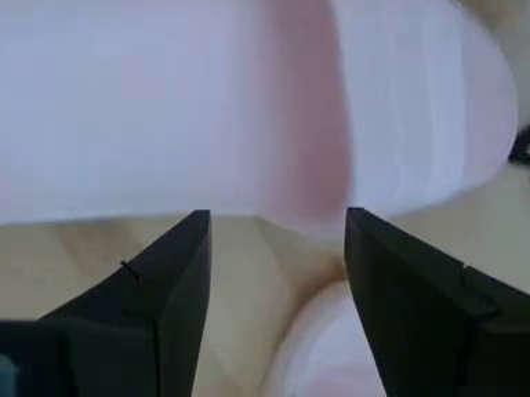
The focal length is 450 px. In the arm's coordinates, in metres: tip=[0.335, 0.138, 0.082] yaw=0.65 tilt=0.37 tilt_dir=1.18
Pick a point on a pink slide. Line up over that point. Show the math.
Pink slide: pixel (285, 93)
Going straight down, the gripper lands at: (194, 161)
Error right in the picture ≈ 0.040 m
Error up in the picture ≈ 0.028 m
Picture right, in the arm's axes = (cos(yaw), sin(yaw)) = (cos(0.65), sin(0.65)) = (0.796, 0.605)
Picture up, in the arm's axes = (-sin(yaw), cos(yaw)) = (-0.605, 0.796)
Move = error right · picture right + error up · picture up = 0.040 · (0.796, 0.605) + 0.028 · (-0.605, 0.796) = (0.015, 0.046) m
New position = tip + move = (0.335, 0.138) + (0.015, 0.046) = (0.350, 0.184) m
Distance to move = √(0.015² + 0.046²) = 0.048 m
Lined up before moving (within 0.02 m)? 0.048 ≥ 0.02, so no
